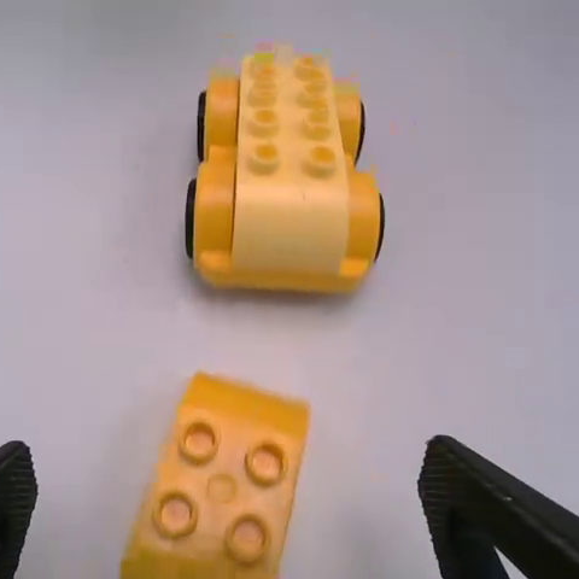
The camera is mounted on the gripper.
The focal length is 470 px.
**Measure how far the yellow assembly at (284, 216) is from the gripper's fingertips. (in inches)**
Approximately 3 inches

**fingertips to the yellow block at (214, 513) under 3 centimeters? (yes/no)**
Yes

